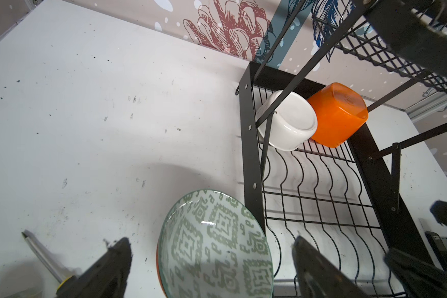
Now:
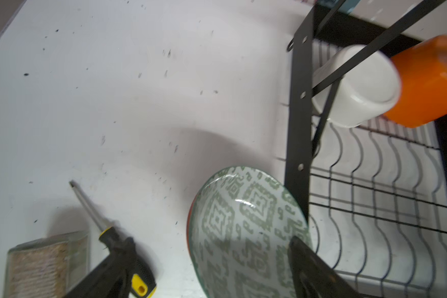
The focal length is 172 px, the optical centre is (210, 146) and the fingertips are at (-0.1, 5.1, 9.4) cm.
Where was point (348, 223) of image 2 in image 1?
[302, 231]
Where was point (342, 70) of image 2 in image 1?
[273, 107]
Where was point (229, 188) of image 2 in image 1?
[196, 212]
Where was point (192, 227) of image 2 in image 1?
[162, 255]
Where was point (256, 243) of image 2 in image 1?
[225, 262]
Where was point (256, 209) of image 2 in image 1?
[222, 229]
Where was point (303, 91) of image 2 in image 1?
[249, 124]
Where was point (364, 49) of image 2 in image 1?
[284, 90]
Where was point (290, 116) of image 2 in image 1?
[242, 145]
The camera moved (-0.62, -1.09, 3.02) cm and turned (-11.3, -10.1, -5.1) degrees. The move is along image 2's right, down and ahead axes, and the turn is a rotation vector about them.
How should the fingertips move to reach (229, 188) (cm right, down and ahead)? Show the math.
In image 1: (196, 212)
Lens distortion: small, but non-square pixels can throw off triangulation
Estimated depth ≈ 19.1 cm
Right of the camera ≈ 2.1 cm
Down from the camera ≈ 4.3 cm
Offset = (right, down, depth) - fingertips = (2.1, 4.3, 19.1) - (-0.1, 5.1, 9.4) = (2.2, -0.8, 9.7) cm
Would the fingertips close on that exact spot? no
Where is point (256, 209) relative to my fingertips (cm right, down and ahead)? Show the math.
In image 1: (222, 229)
Lens distortion: small, but non-square pixels can throw off triangulation
Estimated depth ≈ 19.9 cm
Right of the camera ≈ 5.3 cm
Down from the camera ≈ 6.8 cm
Offset = (right, down, depth) - fingertips = (5.3, 6.8, 19.9) - (-0.1, 5.1, 9.4) = (5.4, 1.7, 10.5) cm
Would the fingertips close on that exact spot? no
